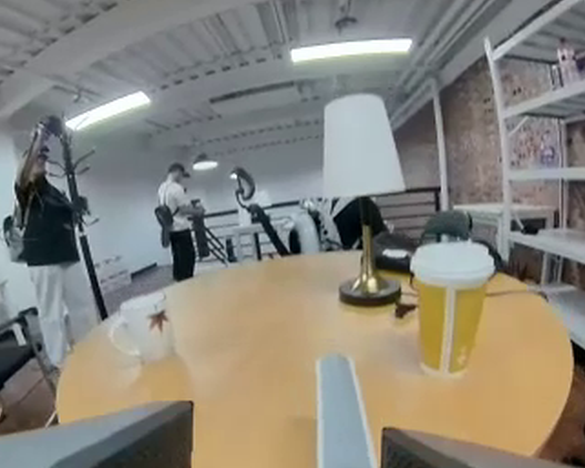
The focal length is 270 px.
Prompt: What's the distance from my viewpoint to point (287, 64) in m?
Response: 3.62 m.

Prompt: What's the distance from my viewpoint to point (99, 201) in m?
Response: 4.14 m.

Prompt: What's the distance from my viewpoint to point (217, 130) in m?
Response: 5.12 m.

